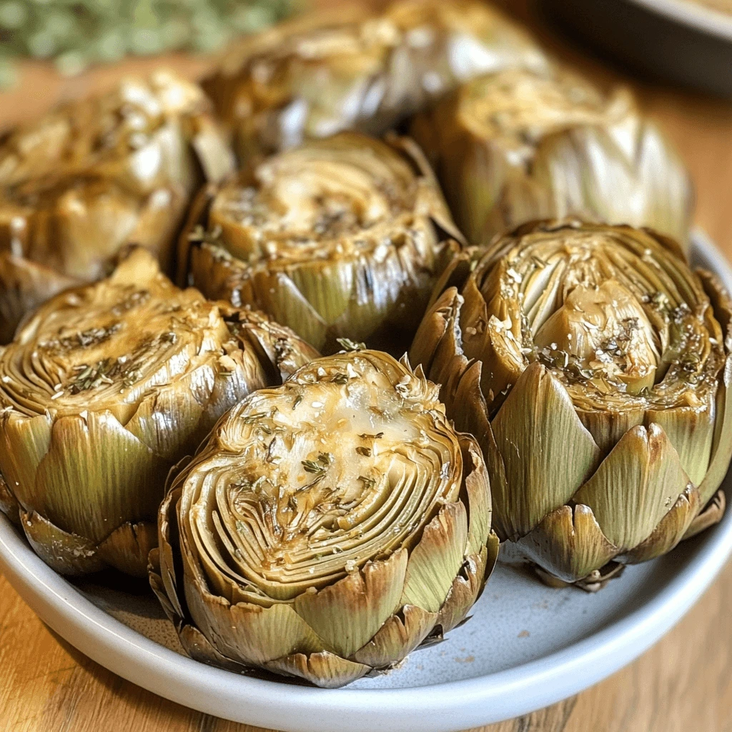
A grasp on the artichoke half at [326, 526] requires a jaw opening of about 8.7 cm.
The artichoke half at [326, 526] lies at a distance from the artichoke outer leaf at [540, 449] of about 6.4 cm.
